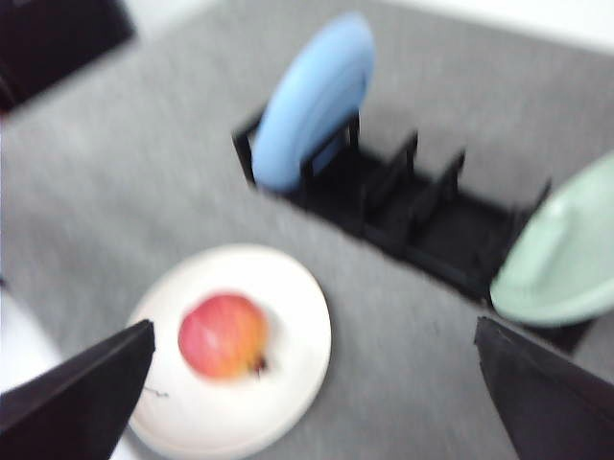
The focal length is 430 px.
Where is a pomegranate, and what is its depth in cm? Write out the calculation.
Location: (223, 335)
Edge pixels: (178, 336), (268, 336)
Size in the image = 268 - 178 = 90 px
Physical size ≈ 7.3 cm
Depth = focal length × physical size / size in the image = 430 × 7.3 / 90 = 34.9 cm
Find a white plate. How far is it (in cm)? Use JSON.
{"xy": [293, 307], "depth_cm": 44.2}
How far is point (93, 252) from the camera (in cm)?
53.8
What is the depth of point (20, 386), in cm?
8.1
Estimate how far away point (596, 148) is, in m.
0.534
